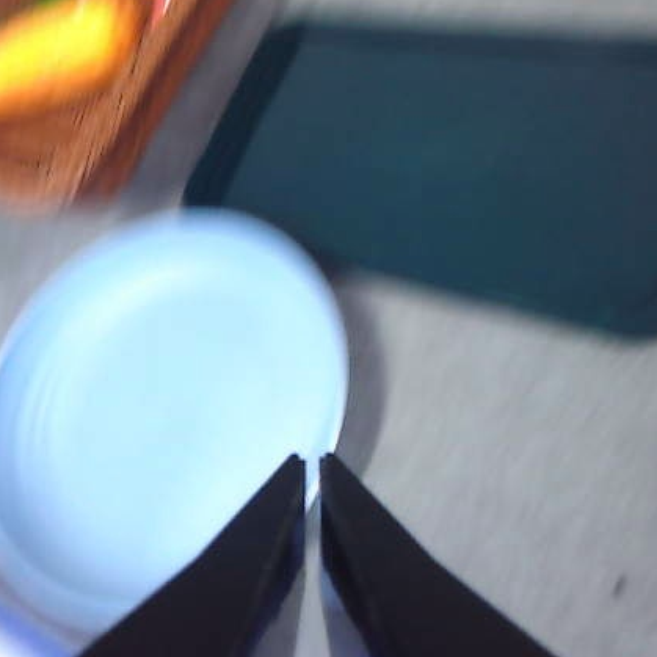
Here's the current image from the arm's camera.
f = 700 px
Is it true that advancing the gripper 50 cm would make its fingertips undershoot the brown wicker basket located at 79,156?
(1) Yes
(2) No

2

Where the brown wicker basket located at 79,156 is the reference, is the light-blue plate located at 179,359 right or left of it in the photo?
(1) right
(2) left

1

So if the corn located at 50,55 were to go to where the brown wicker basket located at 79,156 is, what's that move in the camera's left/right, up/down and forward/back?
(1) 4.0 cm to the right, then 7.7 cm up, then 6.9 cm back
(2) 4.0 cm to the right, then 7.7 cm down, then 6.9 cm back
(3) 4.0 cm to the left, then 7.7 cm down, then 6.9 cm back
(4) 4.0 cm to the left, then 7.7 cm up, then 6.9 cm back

2

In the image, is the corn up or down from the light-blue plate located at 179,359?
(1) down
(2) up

2

